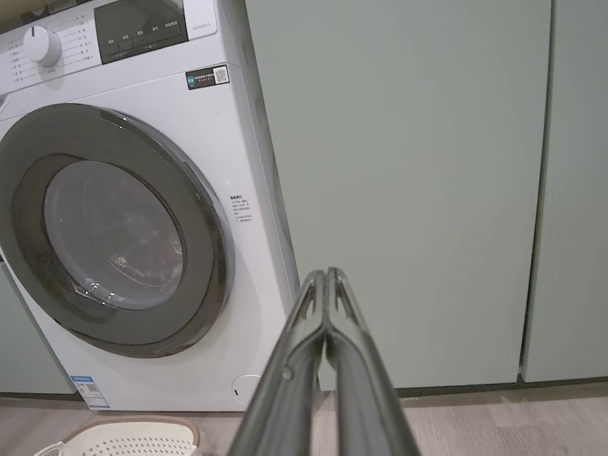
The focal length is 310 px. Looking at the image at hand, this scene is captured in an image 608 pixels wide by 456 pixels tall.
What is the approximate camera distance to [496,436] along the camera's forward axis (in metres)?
0.585

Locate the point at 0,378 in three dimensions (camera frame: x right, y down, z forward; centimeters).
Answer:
(-83.4, 41.4, 85.8)

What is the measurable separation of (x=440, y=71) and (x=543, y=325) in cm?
49.8

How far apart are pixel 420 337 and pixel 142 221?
0.586m

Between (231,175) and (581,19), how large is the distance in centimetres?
56.0

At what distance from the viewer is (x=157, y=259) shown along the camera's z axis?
64.0 centimetres

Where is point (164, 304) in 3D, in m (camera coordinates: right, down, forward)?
(-0.269, 0.150, 0.616)

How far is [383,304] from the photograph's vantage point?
577 mm

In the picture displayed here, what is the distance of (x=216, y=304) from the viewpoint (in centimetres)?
57.4

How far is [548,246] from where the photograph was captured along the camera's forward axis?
494 mm

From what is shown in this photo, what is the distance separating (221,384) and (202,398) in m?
0.076

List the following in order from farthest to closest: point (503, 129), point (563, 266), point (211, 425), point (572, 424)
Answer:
point (211, 425) → point (572, 424) → point (563, 266) → point (503, 129)

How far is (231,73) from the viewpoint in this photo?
1.559ft

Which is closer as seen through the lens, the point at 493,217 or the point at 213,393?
the point at 493,217

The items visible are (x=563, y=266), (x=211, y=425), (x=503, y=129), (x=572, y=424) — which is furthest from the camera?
(x=211, y=425)

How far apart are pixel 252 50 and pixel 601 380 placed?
0.980 meters

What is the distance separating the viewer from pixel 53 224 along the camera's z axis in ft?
2.103

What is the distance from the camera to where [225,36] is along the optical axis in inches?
18.34

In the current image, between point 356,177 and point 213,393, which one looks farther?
point 213,393

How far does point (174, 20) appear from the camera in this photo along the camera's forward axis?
0.466 m

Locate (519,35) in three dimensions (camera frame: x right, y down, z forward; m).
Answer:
(0.301, -0.271, 0.402)

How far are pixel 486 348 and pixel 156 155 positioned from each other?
69.4cm
